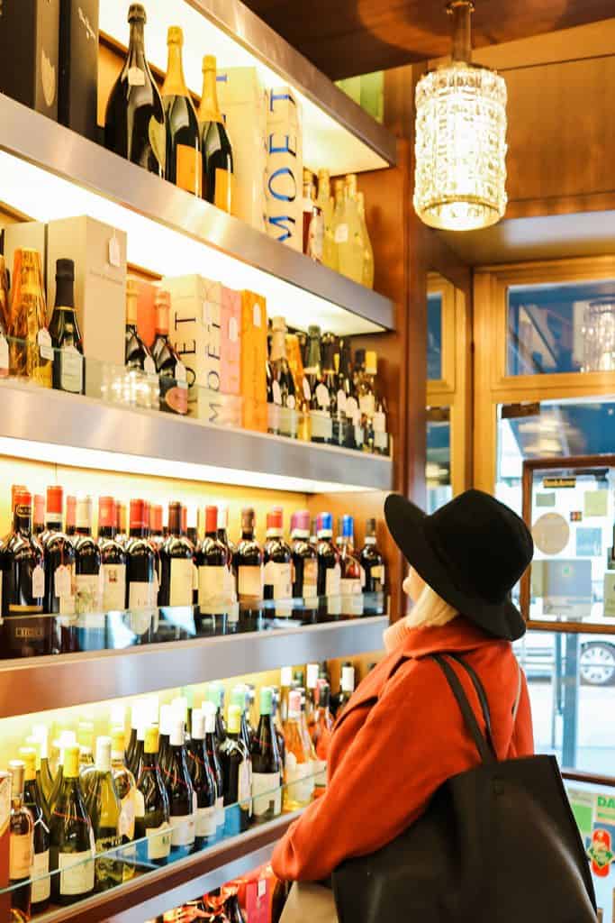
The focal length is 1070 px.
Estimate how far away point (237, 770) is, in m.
2.832
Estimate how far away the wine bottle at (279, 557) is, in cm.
294.7
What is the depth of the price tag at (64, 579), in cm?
208.2
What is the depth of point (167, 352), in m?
2.414
